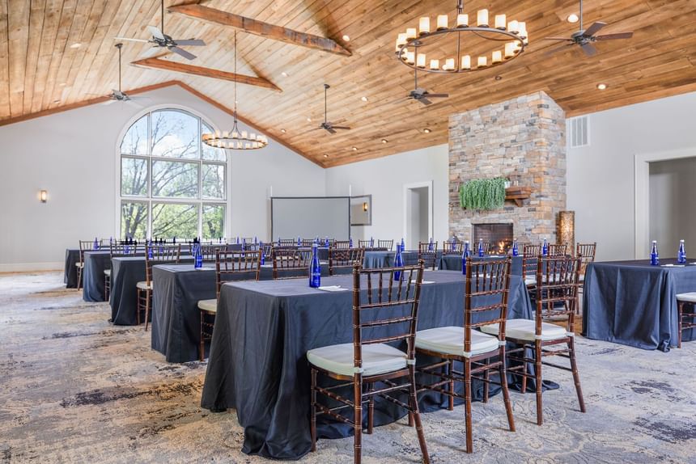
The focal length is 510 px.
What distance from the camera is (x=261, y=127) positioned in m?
14.9

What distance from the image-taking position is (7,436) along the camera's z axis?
8.30 ft

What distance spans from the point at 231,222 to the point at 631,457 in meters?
13.3

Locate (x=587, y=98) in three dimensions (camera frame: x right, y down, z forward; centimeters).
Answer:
(415, -232, 875)

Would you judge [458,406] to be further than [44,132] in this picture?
No

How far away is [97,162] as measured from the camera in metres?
12.9

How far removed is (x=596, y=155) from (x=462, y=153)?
250 centimetres

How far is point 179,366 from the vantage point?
3879 millimetres

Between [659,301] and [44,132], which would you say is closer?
[659,301]

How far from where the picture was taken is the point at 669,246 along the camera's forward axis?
959 cm

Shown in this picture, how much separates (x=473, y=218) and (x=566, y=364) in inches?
252

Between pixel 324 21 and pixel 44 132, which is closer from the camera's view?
pixel 324 21

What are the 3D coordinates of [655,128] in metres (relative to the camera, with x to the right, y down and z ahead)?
(5.00, -1.68, 8.22)

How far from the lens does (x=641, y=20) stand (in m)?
6.53

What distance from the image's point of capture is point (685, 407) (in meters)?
3.03

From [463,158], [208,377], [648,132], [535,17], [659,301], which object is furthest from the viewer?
[463,158]

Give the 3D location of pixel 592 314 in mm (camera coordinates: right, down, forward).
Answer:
(2411, 809, 4980)

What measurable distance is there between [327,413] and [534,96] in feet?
26.1

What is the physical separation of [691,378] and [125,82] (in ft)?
39.9

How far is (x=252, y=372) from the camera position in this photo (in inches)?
102

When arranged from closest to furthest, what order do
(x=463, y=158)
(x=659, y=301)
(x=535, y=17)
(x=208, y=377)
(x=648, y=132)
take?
(x=208, y=377), (x=659, y=301), (x=535, y=17), (x=648, y=132), (x=463, y=158)

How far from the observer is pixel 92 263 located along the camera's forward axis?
287 inches

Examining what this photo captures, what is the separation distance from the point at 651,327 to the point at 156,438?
4.21 meters
